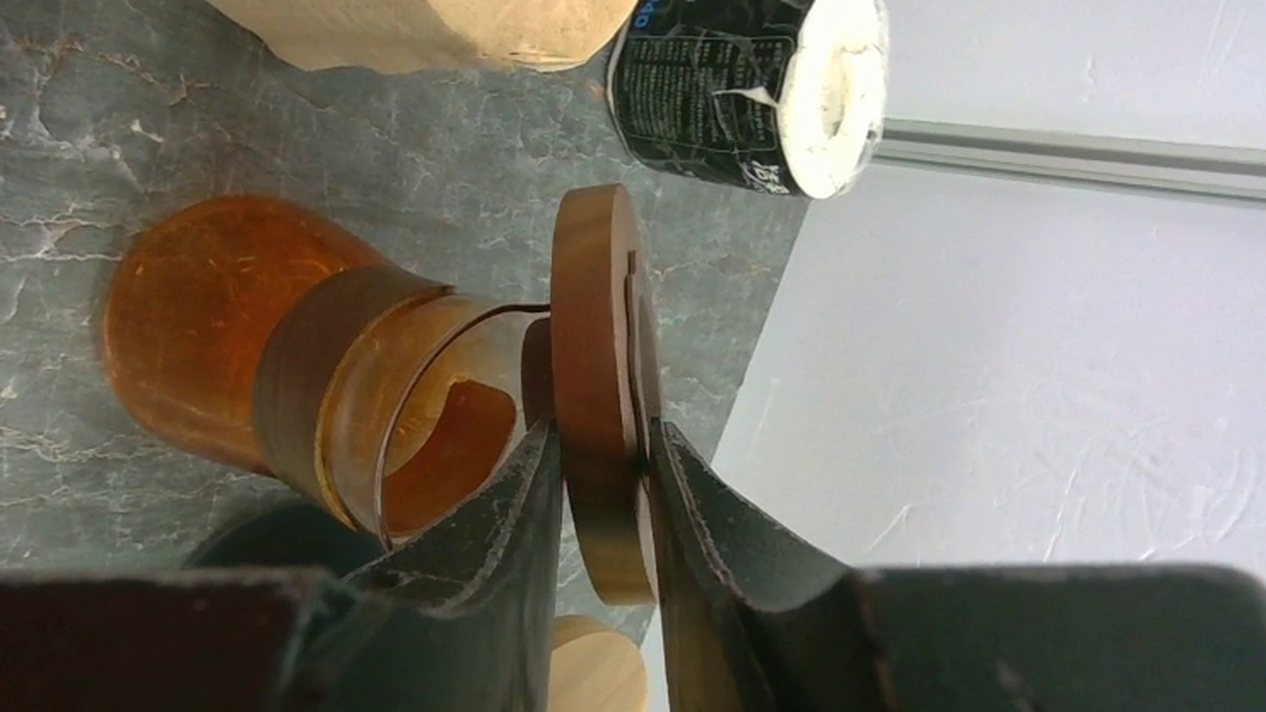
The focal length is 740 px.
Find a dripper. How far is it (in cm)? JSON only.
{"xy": [591, 282], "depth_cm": 12.8}
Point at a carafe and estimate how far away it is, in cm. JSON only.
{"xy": [219, 350], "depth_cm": 22.8}
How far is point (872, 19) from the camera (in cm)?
33.9
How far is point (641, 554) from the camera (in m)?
0.137
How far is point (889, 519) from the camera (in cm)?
55.9
